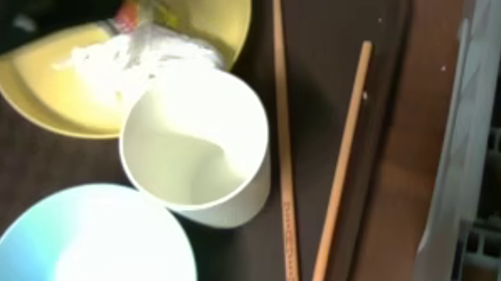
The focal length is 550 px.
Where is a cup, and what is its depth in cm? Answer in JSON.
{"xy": [195, 128], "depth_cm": 33.1}
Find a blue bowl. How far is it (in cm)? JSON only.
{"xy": [98, 221], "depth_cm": 32.6}
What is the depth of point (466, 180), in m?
0.25
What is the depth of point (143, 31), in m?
0.35
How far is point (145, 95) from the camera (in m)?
0.28
